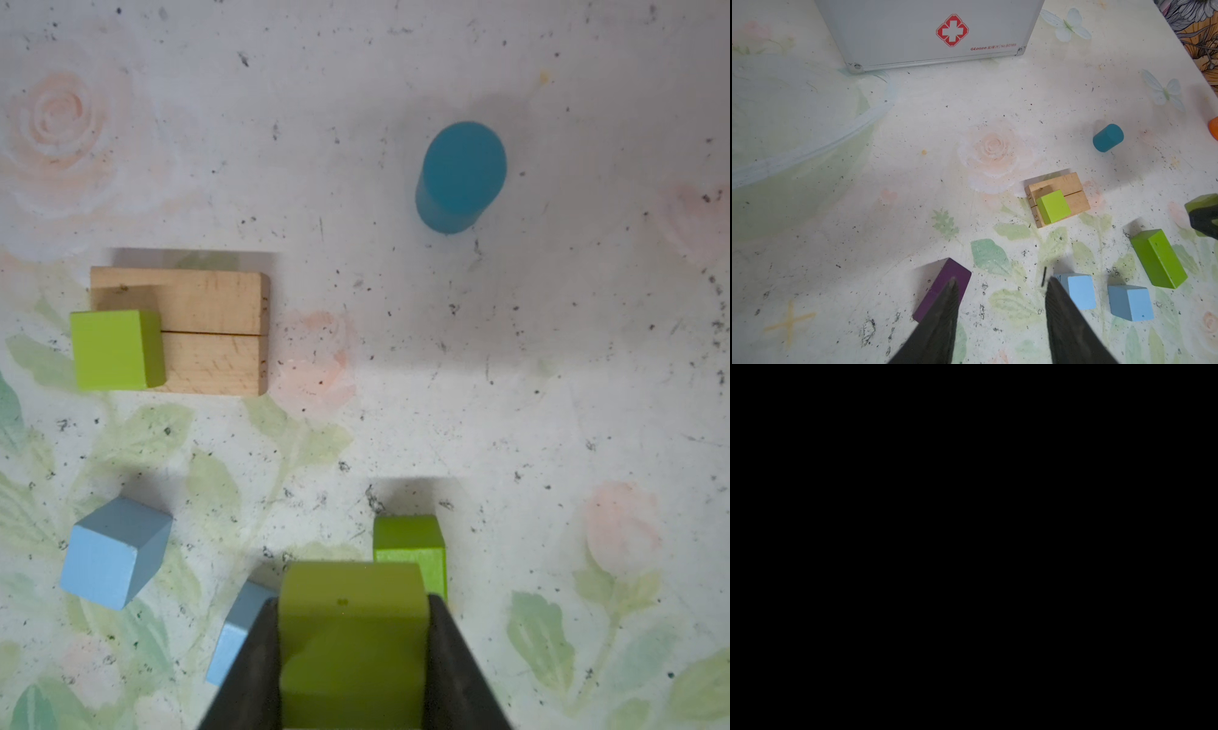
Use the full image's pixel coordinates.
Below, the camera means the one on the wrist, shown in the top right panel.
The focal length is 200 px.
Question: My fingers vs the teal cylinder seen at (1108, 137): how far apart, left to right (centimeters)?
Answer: Right: 15.6 centimeters

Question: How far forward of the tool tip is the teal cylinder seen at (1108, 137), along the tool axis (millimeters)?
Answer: About 224 millimeters

